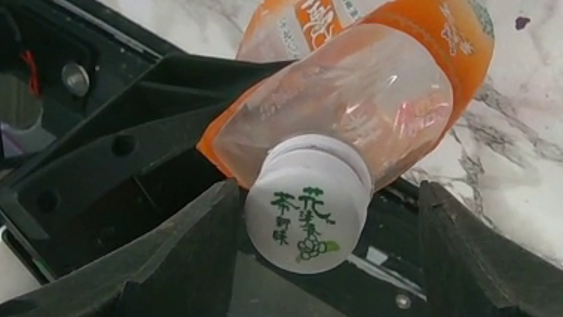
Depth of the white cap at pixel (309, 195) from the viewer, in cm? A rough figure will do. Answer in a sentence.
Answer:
Relative to the camera, the white cap at pixel (309, 195) sits at a depth of 14 centimeters.
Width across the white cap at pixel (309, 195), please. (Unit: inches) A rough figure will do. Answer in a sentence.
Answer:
Side to side, the width of the white cap at pixel (309, 195) is about 1 inch.
